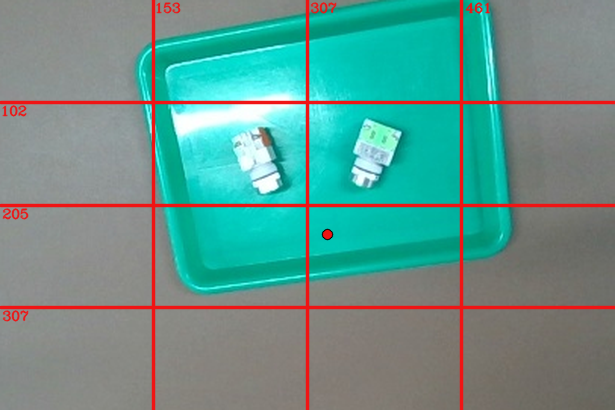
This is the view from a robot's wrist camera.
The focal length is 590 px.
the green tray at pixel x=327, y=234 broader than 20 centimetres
yes
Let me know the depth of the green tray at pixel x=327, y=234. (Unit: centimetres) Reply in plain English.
The depth is 60.9 centimetres.
